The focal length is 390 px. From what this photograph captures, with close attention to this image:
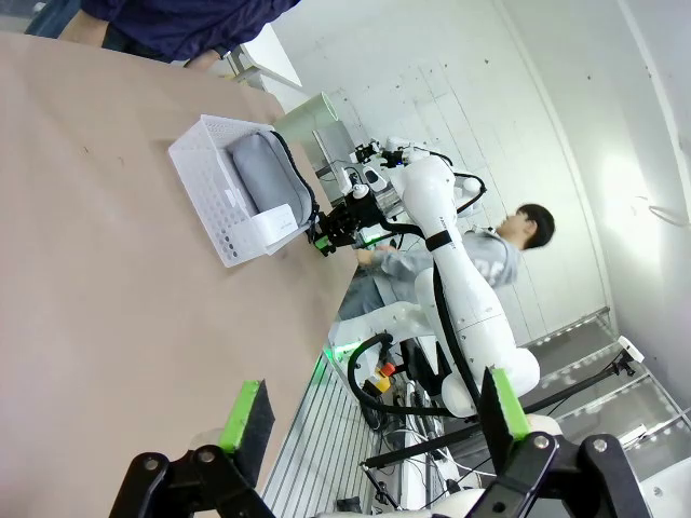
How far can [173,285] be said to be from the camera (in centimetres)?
41.7

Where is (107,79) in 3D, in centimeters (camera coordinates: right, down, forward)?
(-31.6, -24.7, 41.2)

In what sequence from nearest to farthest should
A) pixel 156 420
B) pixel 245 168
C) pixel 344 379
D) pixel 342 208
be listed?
pixel 156 420, pixel 245 168, pixel 342 208, pixel 344 379

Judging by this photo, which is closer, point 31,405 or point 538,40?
point 31,405

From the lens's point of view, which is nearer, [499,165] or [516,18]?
[516,18]

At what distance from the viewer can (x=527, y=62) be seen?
2.48 m

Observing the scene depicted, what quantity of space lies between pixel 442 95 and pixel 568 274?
5.957 feet

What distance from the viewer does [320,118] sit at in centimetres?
94.7

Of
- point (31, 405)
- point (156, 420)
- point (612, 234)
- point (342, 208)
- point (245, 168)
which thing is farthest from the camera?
point (612, 234)

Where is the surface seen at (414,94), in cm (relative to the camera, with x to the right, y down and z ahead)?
(53.4, -132.2, 281.4)

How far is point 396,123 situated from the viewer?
2.92 metres

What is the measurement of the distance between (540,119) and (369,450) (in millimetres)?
2681

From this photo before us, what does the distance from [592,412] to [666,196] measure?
5.435 feet

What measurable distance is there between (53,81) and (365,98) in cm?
286.5

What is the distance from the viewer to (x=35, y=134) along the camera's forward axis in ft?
0.92

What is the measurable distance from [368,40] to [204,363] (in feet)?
9.89

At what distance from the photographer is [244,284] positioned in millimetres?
565

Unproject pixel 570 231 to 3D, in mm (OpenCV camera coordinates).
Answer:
(1847, -273, 2839)

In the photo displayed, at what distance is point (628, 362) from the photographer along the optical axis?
599 mm

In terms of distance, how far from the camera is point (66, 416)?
0.23 m

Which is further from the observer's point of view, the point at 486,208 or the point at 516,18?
the point at 486,208

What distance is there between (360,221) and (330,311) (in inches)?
8.37

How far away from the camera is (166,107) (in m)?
0.53
